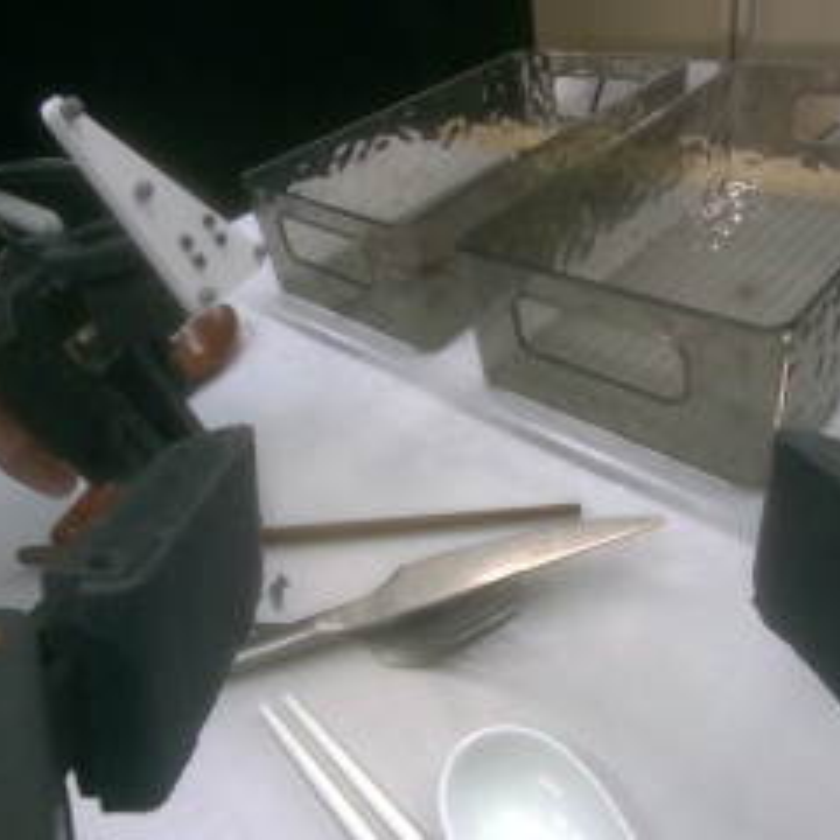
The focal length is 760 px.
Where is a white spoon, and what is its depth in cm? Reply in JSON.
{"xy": [519, 792], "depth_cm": 20.9}
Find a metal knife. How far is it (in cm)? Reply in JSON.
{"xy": [439, 579], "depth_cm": 27.0}
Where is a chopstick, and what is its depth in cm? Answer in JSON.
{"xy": [362, 803], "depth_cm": 22.9}
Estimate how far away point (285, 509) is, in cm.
33.9
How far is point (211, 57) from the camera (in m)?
1.282
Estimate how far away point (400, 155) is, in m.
0.537
